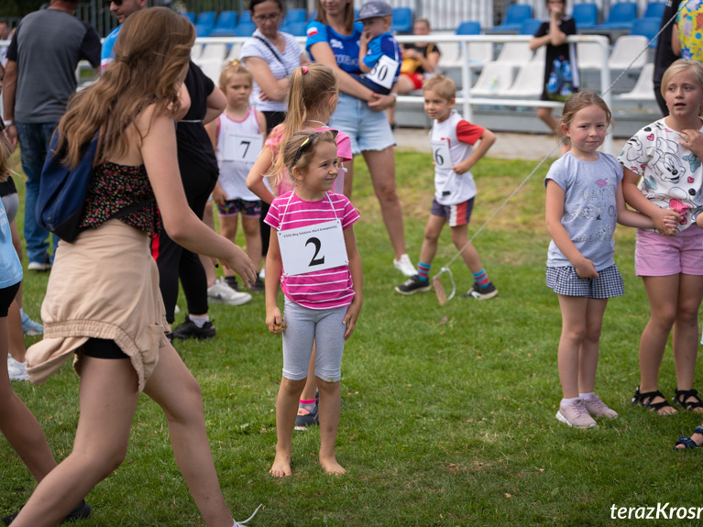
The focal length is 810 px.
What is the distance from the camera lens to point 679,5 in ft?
19.5

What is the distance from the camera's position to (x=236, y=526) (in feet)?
9.82

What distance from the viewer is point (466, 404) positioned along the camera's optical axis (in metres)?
4.42

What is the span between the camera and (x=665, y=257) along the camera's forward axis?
13.4ft

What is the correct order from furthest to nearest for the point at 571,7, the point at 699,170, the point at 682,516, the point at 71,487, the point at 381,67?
the point at 571,7 > the point at 381,67 > the point at 699,170 > the point at 682,516 > the point at 71,487

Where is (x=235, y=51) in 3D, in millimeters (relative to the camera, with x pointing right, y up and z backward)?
(-1879, 3417, -13012)

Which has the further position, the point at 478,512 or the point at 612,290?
the point at 612,290

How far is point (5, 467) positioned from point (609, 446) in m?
2.83

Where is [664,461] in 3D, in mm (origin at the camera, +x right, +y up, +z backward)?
(1426, -903, -3675)

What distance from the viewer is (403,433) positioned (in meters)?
4.07

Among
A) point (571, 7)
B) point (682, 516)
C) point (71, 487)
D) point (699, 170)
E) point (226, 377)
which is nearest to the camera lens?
point (71, 487)

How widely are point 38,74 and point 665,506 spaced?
237 inches

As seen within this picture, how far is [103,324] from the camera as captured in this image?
249cm

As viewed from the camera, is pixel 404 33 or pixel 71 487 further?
pixel 404 33

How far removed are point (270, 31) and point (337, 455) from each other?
3722 millimetres

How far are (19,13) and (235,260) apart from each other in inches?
679

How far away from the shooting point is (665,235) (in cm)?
404

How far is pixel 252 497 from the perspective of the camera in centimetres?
340

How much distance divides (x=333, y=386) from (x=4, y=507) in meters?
1.46

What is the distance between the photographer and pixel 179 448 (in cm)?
282

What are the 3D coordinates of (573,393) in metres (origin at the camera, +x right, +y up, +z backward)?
(1.15, -0.67, -4.16)

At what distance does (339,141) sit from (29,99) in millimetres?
4125

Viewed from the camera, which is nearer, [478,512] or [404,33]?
[478,512]
